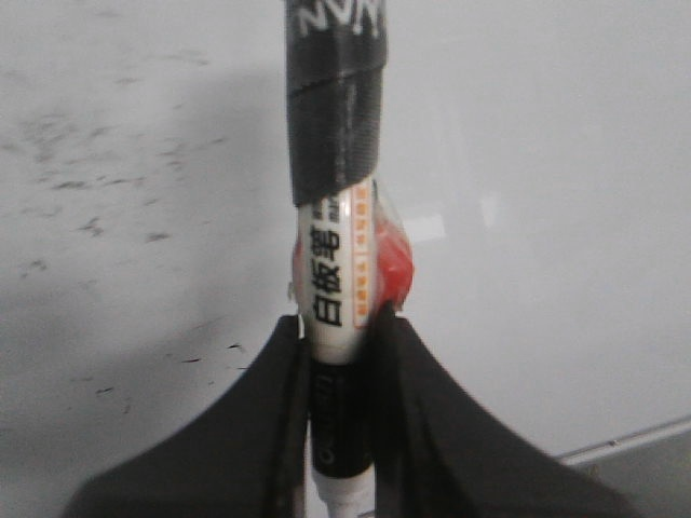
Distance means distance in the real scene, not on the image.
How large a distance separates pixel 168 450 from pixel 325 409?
50 millimetres

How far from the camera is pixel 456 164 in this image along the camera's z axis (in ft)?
0.690

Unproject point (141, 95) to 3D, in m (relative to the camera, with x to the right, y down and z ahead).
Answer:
(-0.065, -0.044, 0.169)

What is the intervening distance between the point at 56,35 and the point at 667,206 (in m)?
0.259

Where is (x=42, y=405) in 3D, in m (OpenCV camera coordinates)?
(-0.125, 0.070, 0.220)

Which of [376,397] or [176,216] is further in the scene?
[176,216]

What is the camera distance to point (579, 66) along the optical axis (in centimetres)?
20.1

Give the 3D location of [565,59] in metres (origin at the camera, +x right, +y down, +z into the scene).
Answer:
(0.081, -0.065, 0.198)

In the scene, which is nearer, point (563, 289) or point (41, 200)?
point (41, 200)

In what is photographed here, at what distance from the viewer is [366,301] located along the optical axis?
0.366 feet

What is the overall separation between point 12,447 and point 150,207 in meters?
0.134

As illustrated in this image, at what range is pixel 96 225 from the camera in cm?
18.3

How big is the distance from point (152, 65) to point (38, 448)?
17.8 centimetres

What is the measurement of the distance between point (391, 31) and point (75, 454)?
22.6cm

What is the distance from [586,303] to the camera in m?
0.274

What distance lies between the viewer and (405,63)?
0.183 meters

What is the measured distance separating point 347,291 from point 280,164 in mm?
94

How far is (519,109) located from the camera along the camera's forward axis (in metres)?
0.204

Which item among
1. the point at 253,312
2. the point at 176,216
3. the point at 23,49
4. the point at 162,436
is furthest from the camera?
the point at 162,436

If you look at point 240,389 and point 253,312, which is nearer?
point 240,389

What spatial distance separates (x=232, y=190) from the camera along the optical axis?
0.191 meters

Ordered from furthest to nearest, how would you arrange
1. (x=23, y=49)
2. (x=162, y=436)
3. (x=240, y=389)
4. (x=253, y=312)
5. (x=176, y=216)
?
(x=162, y=436) → (x=253, y=312) → (x=176, y=216) → (x=23, y=49) → (x=240, y=389)

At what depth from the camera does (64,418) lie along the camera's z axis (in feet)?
0.745
